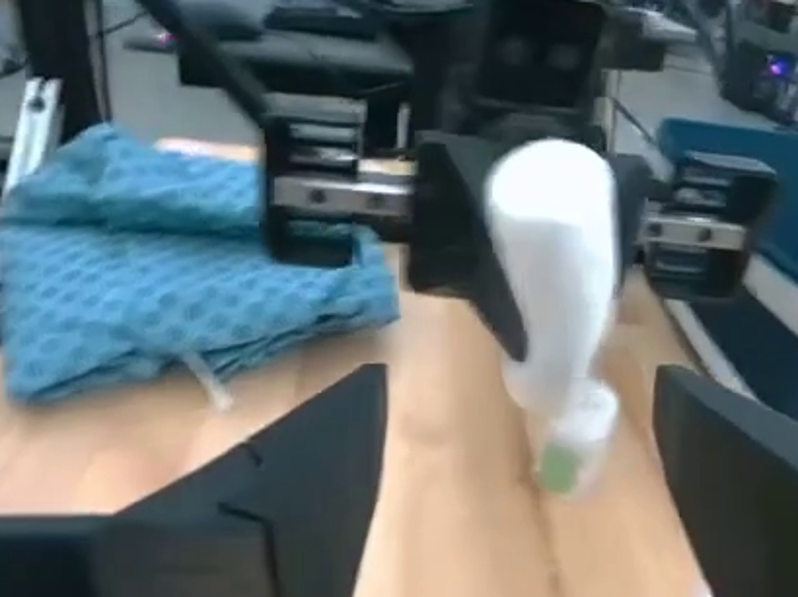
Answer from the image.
(1) Still short of the cloth at x=141, y=284 after the jaws advance 100 mm straight ahead?
Solution: Yes
(2) gripper to the cloth at x=141, y=284: go left or go right?
Solution: In the photo, the cloth at x=141, y=284 is found to the left of the gripper.
